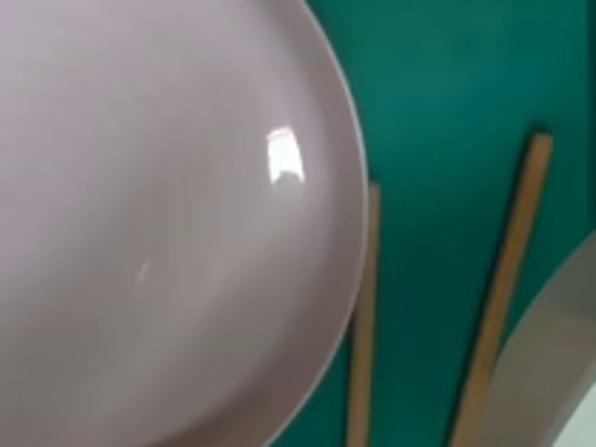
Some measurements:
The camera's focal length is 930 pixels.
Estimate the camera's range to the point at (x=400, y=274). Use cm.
It's roughly 27.9 cm from the lens.
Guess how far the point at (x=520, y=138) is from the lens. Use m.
Approximately 0.278 m.
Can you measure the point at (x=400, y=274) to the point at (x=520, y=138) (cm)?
approx 5.5 cm
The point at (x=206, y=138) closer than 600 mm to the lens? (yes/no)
yes
